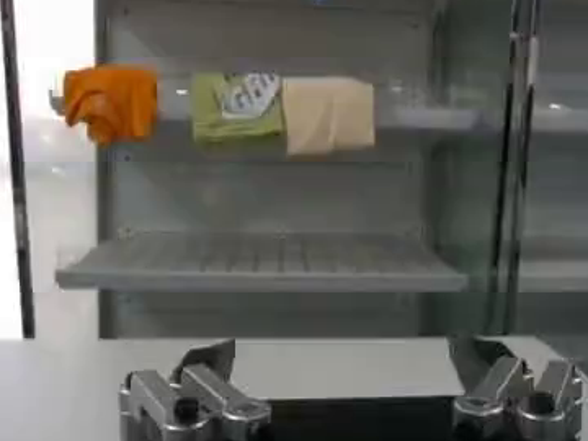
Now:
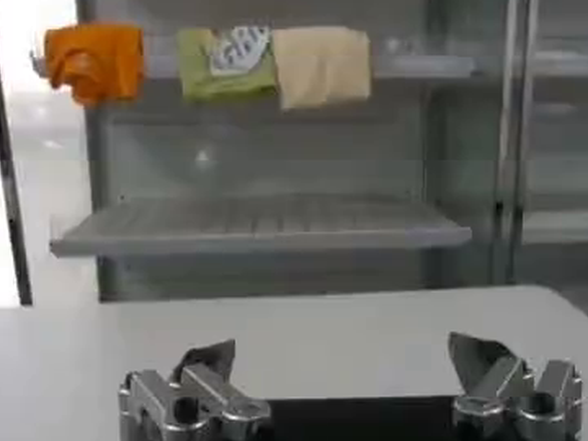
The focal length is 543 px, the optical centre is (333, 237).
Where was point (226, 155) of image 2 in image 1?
[232, 194]
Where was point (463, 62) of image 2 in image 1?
[464, 115]
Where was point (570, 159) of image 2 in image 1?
[567, 209]
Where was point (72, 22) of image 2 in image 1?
[90, 63]
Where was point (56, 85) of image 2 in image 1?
[72, 123]
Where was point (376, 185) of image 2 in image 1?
[377, 228]
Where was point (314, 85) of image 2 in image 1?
[320, 132]
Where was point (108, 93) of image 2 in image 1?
[122, 133]
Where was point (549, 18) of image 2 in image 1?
[549, 74]
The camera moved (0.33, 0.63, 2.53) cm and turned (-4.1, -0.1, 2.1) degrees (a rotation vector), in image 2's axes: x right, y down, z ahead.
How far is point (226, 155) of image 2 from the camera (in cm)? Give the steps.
In image 1: (232, 194)
Lens distortion: small
Corrected for the turn = (232, 194) rotated by (4.1, 0.1, -2.1) degrees = (230, 158)
Parallax in x = 230 - 226 = 4 px, too small to triangulate
Estimated depth ~ 148.6 cm
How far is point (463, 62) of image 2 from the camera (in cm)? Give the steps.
In image 1: (464, 115)
Lens distortion: small
Corrected for the turn = (464, 115) rotated by (4.1, 0.1, -2.1) degrees = (462, 69)
Parallax in y = 69 - 62 = 7 px, too small to triangulate
Estimated depth ~ 115.2 cm
